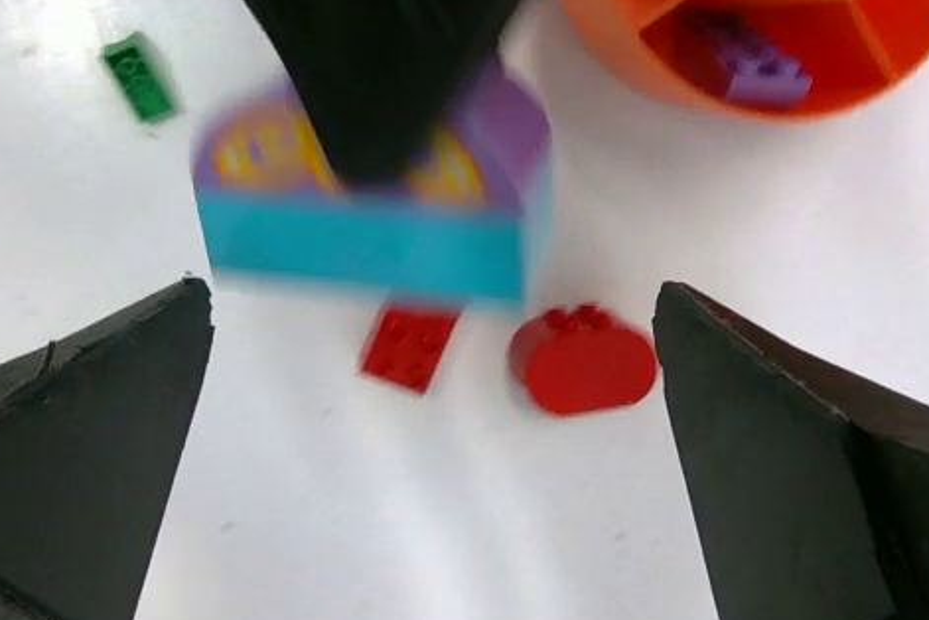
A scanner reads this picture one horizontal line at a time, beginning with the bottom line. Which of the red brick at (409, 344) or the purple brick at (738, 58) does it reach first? the red brick
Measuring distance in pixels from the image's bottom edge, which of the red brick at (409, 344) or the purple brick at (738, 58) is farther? the purple brick
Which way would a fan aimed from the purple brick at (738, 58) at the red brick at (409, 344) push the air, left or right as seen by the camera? left
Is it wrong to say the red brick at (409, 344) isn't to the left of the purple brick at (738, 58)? yes
